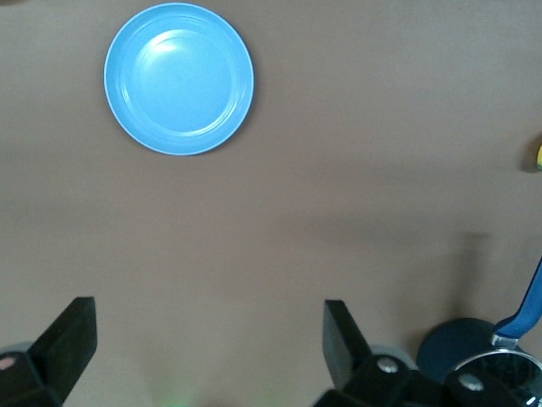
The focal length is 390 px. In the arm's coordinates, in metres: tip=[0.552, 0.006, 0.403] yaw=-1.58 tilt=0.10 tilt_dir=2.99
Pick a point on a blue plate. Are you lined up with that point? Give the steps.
Blue plate: pixel (179, 75)
Where the gripper would land: (232, 151)
Offset right in the image ≈ -0.069 m
Offset up in the image ≈ 0.106 m
Image right, in the arm's axes = (cos(yaw), sin(yaw)) = (cos(-1.58), sin(-1.58)) = (-0.009, -1.000)
Image up, in the arm's axes = (-sin(yaw), cos(yaw)) = (1.000, -0.009)
Move = offset right * image right + offset up * image up = -0.069 * (-0.009, -1.000) + 0.106 * (1.000, -0.009) = (0.107, 0.068) m
Target = tip + move = (0.552, 0.006) + (0.107, 0.068) = (0.659, 0.074) m
Length of the move = sqrt(0.107^2 + 0.068^2) = 0.127 m
Lined up (within 0.02 m)? 0.127 >= 0.02, so no
